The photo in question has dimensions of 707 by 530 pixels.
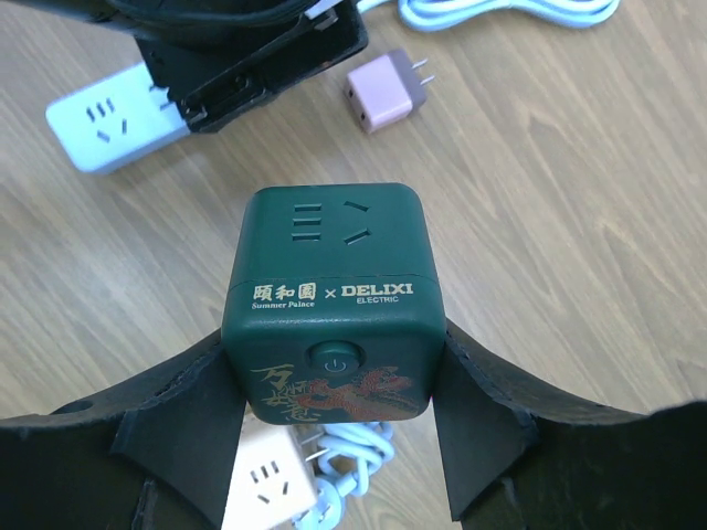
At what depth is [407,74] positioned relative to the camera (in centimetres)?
29.5

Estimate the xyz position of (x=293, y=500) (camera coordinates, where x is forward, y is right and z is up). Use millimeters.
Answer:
(254, -37, -137)

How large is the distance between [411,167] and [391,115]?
4.4cm

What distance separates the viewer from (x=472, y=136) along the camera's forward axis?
333mm

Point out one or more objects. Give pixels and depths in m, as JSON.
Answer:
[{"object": "dark green cube socket", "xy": [331, 287], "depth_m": 0.116}]

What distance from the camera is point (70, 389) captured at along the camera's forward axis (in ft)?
0.933

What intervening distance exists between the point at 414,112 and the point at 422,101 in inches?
0.93

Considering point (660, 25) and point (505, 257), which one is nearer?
point (505, 257)

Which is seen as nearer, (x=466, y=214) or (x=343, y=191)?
(x=343, y=191)

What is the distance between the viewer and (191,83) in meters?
0.196

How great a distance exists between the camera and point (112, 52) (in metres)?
0.287

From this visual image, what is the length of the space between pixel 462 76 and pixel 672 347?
0.286 metres

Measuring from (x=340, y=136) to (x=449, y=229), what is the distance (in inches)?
4.16

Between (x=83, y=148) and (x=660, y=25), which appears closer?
(x=83, y=148)

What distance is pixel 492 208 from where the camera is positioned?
1.104ft

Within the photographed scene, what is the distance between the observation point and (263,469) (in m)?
0.251

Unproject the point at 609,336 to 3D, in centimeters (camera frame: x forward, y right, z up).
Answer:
(35.5, 20.8, -5.6)

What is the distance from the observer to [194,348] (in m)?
0.112
